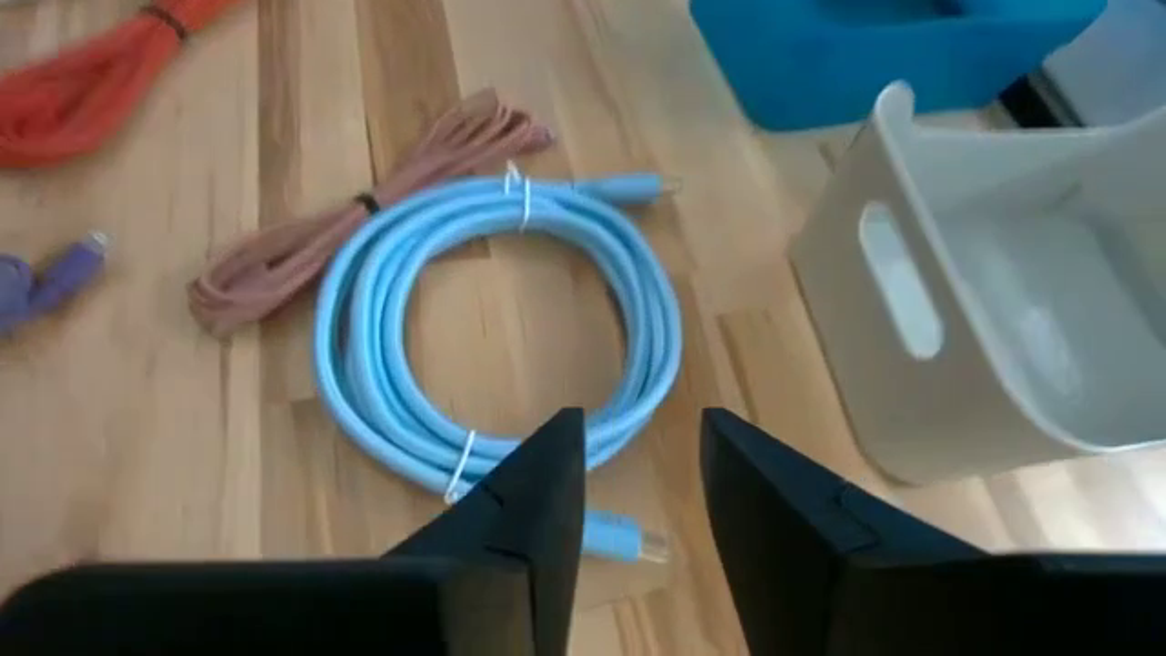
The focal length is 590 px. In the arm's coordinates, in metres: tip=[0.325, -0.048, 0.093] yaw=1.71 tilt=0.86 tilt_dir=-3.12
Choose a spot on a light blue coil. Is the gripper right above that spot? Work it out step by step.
Light blue coil: pixel (357, 328)
Going straight down, the gripper lands at: (582, 529)
Gap right in the picture: about -0.081 m
Gap up in the picture: about 0.059 m
Picture right, in the arm's axes = (cos(yaw), sin(yaw)) = (cos(1.71), sin(1.71)) = (-0.139, 0.990)
Picture up, in the arm's axes = (-sin(yaw), cos(yaw)) = (-0.990, -0.139)
Move = gap right * picture right + gap up * picture up = -0.081 * (-0.139, 0.990) + 0.059 * (-0.990, -0.139) = (-0.047, -0.088) m
Goal = tip + move = (0.325, -0.048) + (-0.047, -0.088) = (0.278, -0.136) m
Length of the move = sqrt((-0.047)^2 + (-0.088)^2) = 0.100 m
Lined up (within 0.02 m)? 0.100 >= 0.02, so no
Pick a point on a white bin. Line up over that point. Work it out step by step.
White bin: pixel (1021, 312)
Going straight down, the gripper lands at: (582, 529)
Gap right in the picture: about 0.205 m
Gap up in the picture: about 0.103 m
Picture right, in the arm's axes = (cos(yaw), sin(yaw)) = (cos(1.71), sin(1.71)) = (-0.139, 0.990)
Picture up, in the arm's axes = (-sin(yaw), cos(yaw)) = (-0.990, -0.139)
Move = gap right * picture right + gap up * picture up = 0.205 * (-0.139, 0.990) + 0.103 * (-0.990, -0.139) = (-0.130, 0.189) m
Goal = tip + move = (0.325, -0.048) + (-0.130, 0.189) = (0.195, 0.141) m
Length of the move = sqrt((-0.130)^2 + 0.189^2) = 0.229 m
Lined up before the move (within 0.02 m)? 0.229 >= 0.02, so no
